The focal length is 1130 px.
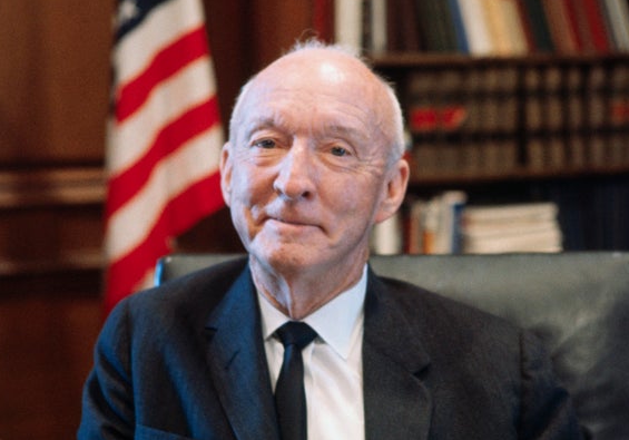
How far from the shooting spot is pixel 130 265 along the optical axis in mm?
2795

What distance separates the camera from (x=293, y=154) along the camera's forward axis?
1494 mm

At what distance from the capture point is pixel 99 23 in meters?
3.11

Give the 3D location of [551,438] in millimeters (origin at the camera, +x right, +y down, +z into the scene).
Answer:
(324, 298, 1540)

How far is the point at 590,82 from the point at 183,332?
2158 mm

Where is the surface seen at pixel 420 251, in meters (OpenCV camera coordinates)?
(0.30, 0.09, 3.22)

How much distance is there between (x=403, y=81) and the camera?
3262 mm

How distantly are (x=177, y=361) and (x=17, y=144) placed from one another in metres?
1.69

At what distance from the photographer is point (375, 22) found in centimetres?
312

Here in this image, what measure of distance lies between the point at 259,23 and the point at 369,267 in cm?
169

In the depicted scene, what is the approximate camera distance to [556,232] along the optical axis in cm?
338

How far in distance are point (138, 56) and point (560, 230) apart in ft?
4.58

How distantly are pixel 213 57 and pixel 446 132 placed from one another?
2.33 feet

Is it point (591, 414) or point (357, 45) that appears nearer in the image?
point (591, 414)

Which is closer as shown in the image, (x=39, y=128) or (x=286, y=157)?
(x=286, y=157)

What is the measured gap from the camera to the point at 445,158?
3243mm

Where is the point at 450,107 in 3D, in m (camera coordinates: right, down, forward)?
(0.39, -0.32, 3.22)

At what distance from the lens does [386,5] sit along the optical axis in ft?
10.3

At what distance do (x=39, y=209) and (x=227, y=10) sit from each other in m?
0.79

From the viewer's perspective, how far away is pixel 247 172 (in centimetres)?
152

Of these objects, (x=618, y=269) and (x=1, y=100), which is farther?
(x=1, y=100)
